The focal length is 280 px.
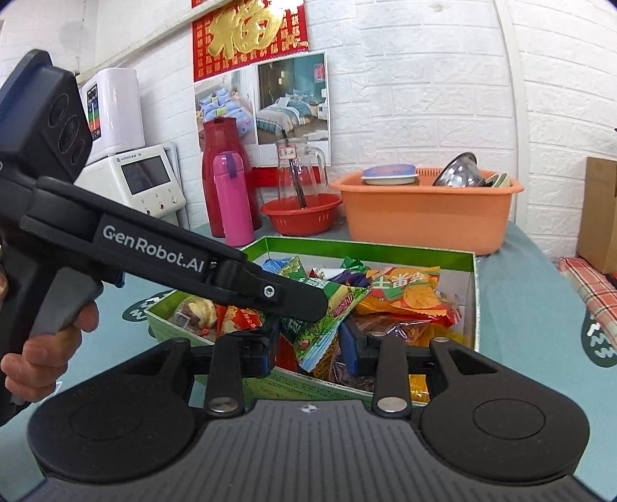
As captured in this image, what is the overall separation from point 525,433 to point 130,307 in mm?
480

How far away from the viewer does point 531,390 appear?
4.9 cm

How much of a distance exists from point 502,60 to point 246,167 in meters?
0.674

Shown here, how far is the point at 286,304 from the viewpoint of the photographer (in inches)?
4.70

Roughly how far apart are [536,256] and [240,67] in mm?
783

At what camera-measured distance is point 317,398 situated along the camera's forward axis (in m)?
0.150

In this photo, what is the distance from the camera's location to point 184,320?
0.240 meters

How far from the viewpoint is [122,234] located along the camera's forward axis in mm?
71

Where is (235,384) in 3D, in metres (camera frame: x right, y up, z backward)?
(-0.018, -0.033, -0.064)

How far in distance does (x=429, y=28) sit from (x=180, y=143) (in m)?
0.762

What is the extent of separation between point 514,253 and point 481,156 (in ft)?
0.854

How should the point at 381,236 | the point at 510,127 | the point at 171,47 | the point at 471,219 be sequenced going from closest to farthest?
the point at 471,219 < the point at 381,236 < the point at 510,127 < the point at 171,47

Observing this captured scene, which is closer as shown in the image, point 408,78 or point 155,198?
point 408,78

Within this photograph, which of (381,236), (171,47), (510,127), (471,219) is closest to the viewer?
(471,219)

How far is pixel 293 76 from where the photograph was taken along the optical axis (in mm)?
592

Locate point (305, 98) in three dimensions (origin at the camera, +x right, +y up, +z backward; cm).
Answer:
(-1.1, 35.2, -60.5)

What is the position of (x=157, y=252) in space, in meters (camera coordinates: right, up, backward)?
(-0.046, -0.001, -0.078)

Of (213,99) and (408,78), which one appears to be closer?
(408,78)

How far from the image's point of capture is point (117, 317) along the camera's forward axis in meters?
0.355

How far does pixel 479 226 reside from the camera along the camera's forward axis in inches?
14.61

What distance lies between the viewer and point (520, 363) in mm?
195

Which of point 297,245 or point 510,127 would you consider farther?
point 510,127

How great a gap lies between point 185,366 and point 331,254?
0.948 ft
